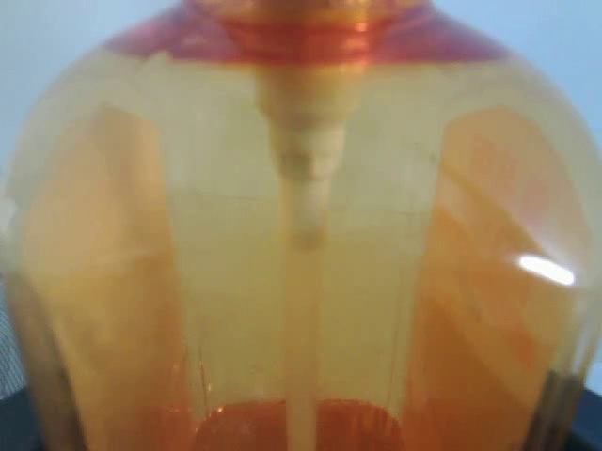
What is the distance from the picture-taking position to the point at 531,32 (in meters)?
0.377

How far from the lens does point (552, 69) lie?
385 mm

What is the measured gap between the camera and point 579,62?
0.378m

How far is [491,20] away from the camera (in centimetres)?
38.1

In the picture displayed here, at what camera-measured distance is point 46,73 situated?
497mm

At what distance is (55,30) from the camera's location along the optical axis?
0.487 meters

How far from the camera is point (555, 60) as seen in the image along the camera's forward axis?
382 millimetres

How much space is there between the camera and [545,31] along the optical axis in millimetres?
375

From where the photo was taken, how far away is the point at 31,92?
1.661 ft
